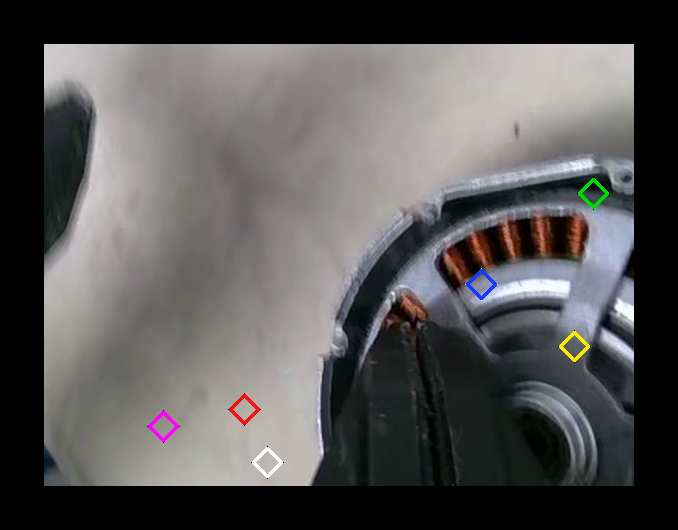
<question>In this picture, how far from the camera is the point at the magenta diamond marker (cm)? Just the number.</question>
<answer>18.6</answer>
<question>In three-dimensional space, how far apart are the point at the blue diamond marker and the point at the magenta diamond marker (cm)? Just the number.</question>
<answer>12.6</answer>
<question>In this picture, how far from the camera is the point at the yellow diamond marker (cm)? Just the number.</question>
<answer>8.8</answer>
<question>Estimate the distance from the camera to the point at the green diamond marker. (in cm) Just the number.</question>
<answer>8.6</answer>
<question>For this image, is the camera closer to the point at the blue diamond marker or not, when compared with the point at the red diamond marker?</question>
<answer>Yes</answer>
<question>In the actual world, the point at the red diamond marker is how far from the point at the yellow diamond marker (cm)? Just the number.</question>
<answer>10.1</answer>
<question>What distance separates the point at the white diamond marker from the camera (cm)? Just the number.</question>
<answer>16.1</answer>
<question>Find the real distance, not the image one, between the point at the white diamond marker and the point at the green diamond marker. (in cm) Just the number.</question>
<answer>11.2</answer>
